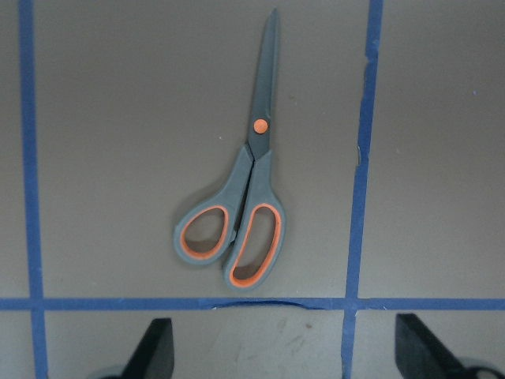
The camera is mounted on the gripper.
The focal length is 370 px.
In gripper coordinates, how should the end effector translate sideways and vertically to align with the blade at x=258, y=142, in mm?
left 10 millimeters, up 81 millimeters
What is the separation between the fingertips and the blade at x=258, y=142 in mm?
140 millimeters
